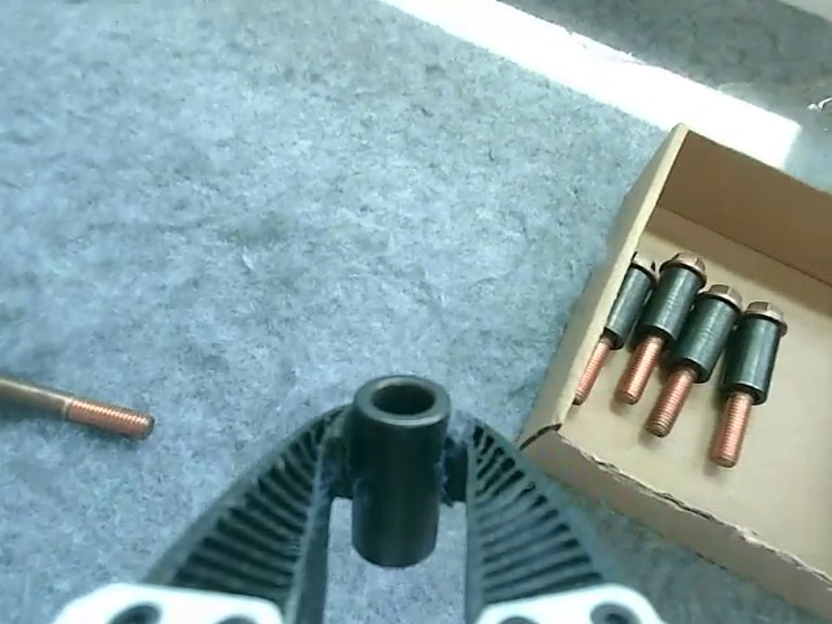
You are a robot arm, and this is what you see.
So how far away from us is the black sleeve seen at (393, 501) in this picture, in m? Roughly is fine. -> I'd say 0.12 metres.
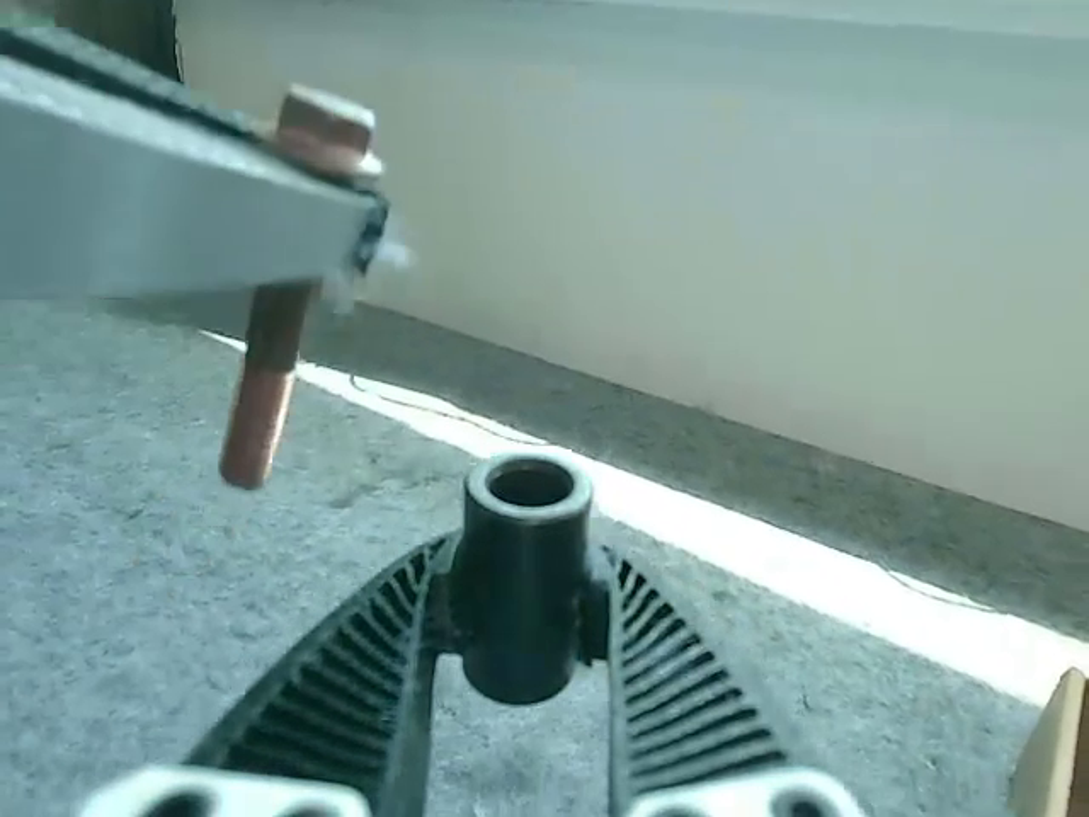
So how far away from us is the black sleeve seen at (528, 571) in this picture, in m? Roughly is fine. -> I'd say 0.10 metres.
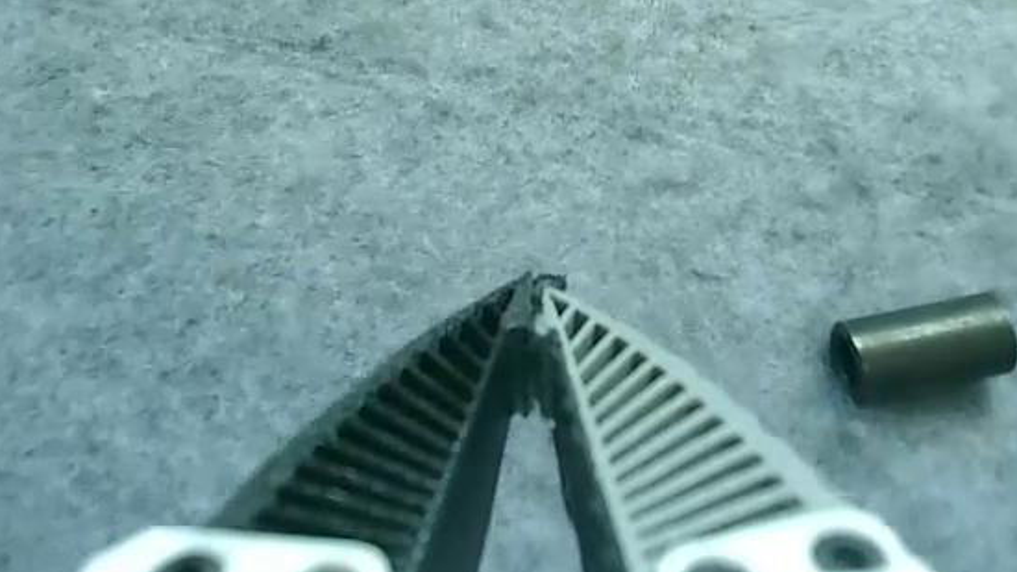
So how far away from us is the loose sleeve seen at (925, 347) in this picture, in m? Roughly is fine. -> I'd say 0.17 metres.
